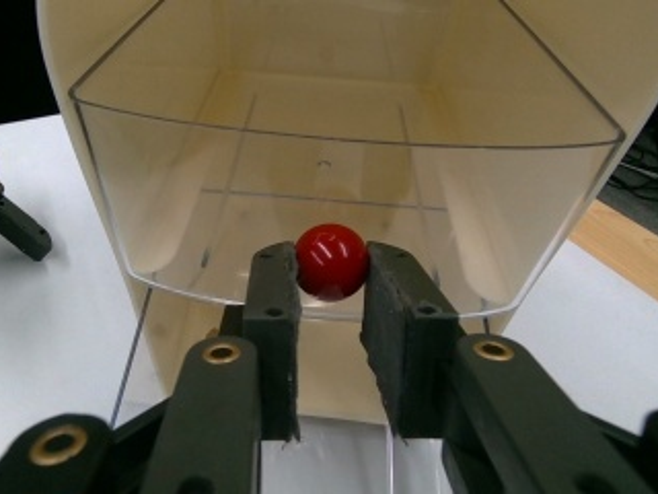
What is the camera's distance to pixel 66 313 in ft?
0.798

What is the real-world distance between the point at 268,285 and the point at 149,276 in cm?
6.4

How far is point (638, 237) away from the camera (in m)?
0.377

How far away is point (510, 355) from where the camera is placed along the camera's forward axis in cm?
7.1

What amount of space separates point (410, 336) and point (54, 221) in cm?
30.2

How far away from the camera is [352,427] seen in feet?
0.707

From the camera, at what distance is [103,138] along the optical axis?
0.106 meters

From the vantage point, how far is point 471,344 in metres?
0.073

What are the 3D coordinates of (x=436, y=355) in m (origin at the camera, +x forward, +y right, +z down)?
(0.077, 0.018, 0.018)

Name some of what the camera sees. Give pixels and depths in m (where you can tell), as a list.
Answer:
- small red ball knob [334, 260]: 0.103 m
- clear drawer [350, 175]

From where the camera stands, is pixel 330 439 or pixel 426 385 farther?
pixel 330 439

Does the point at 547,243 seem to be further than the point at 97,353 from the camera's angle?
No

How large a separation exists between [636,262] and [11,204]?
0.434 meters

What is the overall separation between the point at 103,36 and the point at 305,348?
16.6 cm

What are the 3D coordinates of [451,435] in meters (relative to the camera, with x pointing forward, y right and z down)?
(0.077, 0.021, 0.032)

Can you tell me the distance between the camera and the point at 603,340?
271 mm

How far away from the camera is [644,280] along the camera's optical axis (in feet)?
1.116

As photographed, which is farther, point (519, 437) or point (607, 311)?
point (607, 311)
